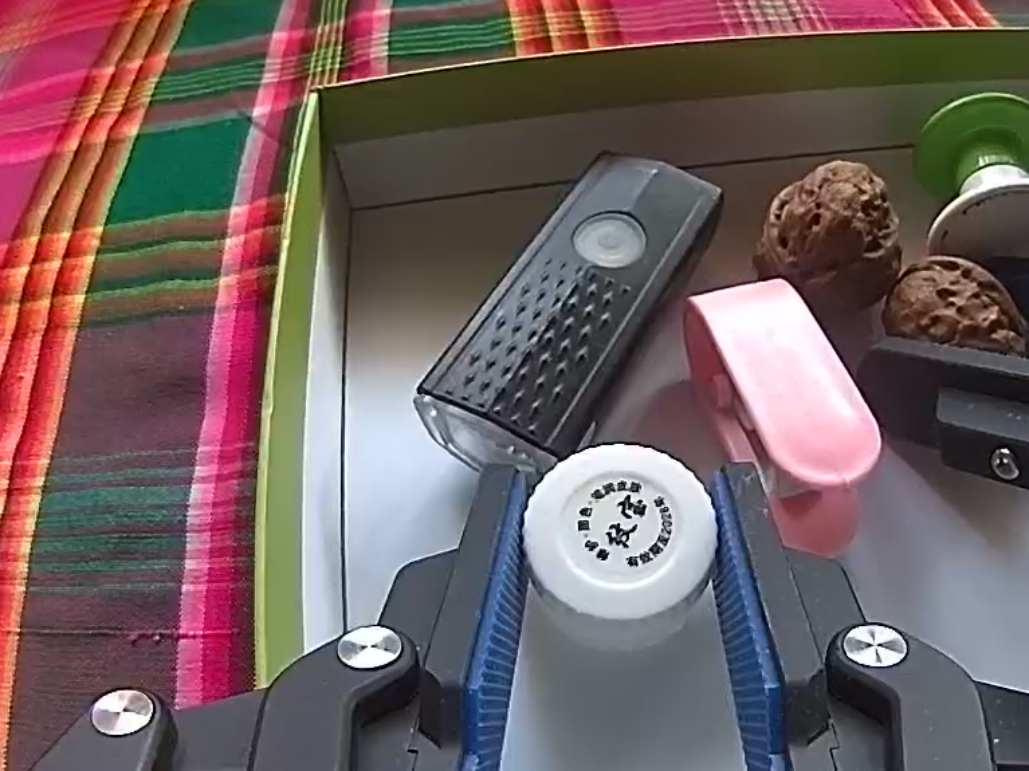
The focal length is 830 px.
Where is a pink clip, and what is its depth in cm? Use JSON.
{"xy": [788, 386], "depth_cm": 12.3}
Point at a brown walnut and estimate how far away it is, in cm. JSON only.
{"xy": [955, 306], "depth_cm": 13.4}
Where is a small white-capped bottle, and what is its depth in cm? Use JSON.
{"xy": [620, 547], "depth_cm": 10.5}
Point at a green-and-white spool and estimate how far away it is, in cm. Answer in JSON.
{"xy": [989, 172], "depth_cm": 15.4}
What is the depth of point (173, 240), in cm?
17.5
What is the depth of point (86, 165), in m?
0.193
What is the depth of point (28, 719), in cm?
10.2
